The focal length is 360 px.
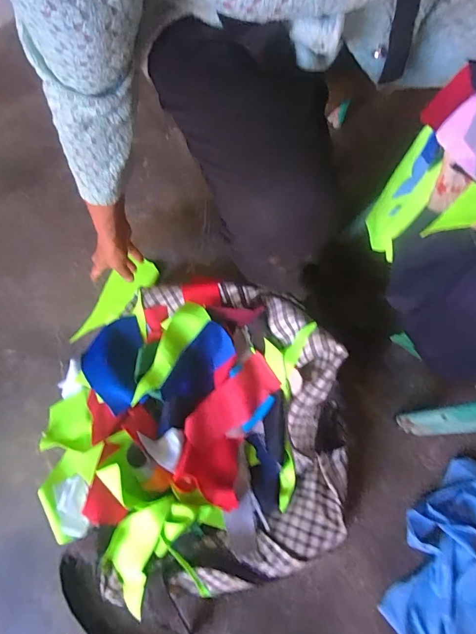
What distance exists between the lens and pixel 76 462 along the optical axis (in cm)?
64.4

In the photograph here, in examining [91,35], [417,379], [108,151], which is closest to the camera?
[91,35]

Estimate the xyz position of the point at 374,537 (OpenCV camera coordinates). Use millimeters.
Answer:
(211, 334, 599)

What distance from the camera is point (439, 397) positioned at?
2.143 feet

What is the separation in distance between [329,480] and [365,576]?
0.167 meters

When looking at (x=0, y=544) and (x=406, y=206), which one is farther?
(x=0, y=544)

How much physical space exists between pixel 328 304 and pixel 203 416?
339 mm

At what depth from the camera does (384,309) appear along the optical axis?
0.672 metres

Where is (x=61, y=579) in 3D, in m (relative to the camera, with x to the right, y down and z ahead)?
(-0.267, 0.389, 0.583)

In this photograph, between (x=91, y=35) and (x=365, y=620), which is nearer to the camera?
(x=91, y=35)

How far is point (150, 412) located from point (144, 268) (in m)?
0.267

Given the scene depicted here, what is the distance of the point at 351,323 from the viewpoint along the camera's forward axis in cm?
70.2

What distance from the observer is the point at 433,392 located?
65.5 centimetres

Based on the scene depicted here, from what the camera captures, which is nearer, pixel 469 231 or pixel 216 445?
pixel 469 231

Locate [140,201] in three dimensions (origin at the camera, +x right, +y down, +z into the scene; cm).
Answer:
(-20.7, -24.8, 73.3)

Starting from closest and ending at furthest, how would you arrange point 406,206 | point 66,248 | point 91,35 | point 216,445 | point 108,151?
1. point 91,35
2. point 406,206
3. point 108,151
4. point 216,445
5. point 66,248

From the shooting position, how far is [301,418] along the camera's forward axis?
527 millimetres

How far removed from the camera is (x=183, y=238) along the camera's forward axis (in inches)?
28.66

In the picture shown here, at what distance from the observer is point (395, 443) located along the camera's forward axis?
0.633m

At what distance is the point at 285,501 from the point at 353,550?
14.0 centimetres

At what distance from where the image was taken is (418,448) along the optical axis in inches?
24.51

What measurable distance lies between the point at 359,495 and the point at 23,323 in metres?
0.676

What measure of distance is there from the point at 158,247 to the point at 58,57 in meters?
0.452
